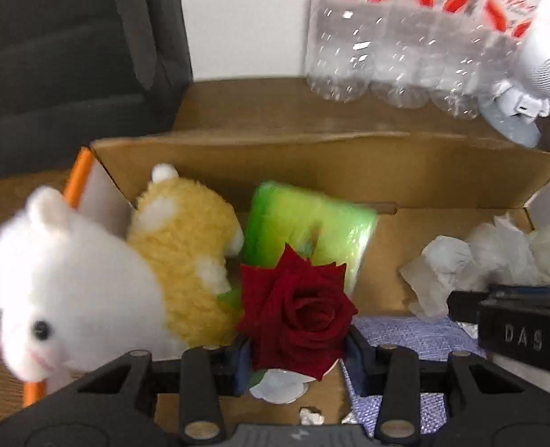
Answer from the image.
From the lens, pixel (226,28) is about 0.268 m away.
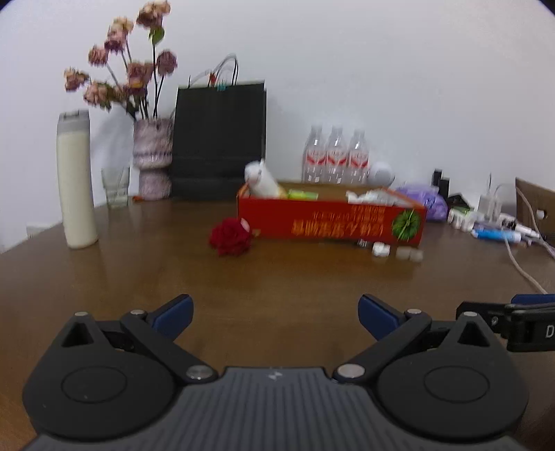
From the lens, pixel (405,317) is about 0.095 m away.
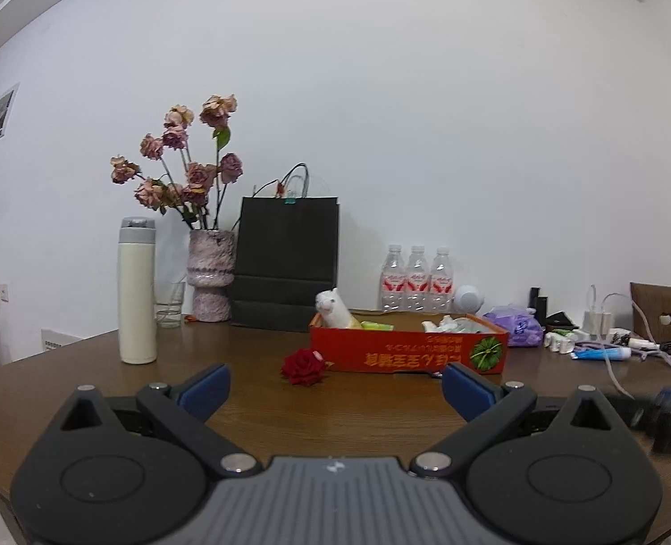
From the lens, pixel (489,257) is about 0.852 m away.
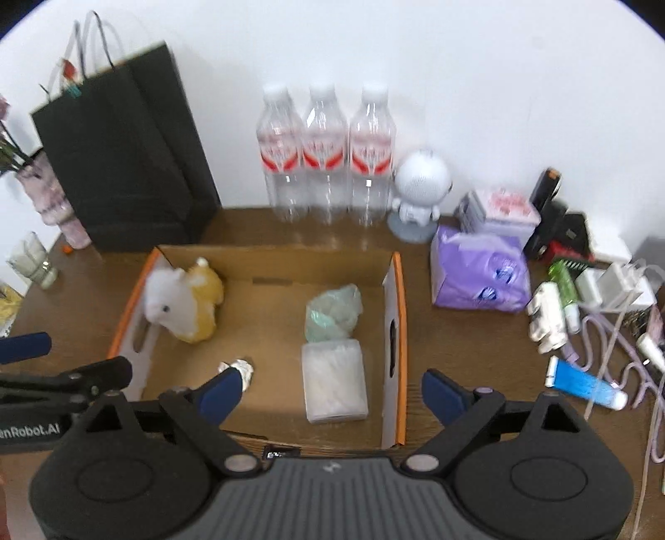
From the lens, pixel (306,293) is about 0.408 m away.
